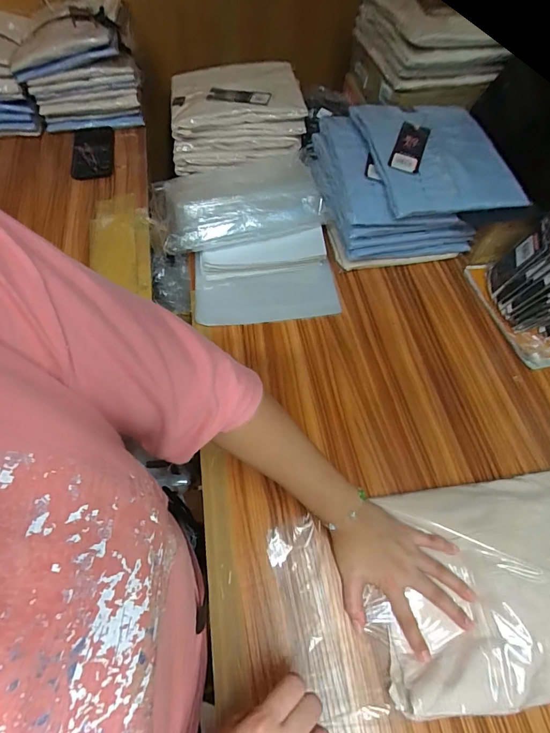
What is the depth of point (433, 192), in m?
0.577
